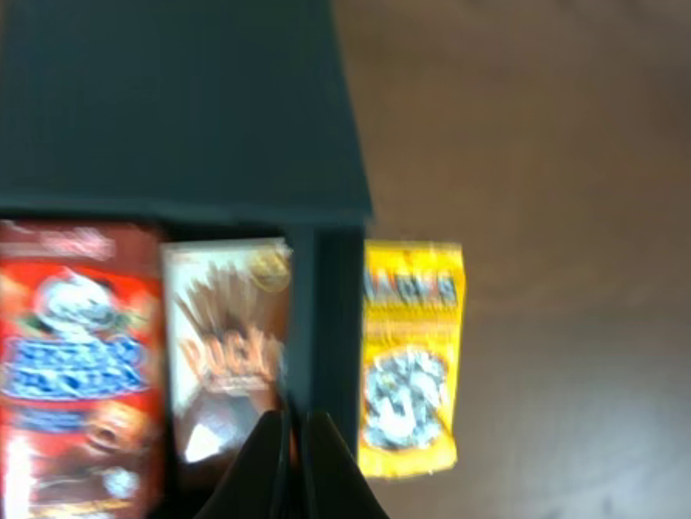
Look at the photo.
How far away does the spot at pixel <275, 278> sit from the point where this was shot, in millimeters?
Roughly 318 mm
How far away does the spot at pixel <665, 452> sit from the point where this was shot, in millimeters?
Roughly 523 mm
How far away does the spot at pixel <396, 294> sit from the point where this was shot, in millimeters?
Roughly 370 mm
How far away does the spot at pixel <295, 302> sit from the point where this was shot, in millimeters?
Roughly 348 mm
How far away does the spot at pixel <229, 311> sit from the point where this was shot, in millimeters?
Roughly 304 mm
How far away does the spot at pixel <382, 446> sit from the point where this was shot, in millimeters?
Roughly 361 mm
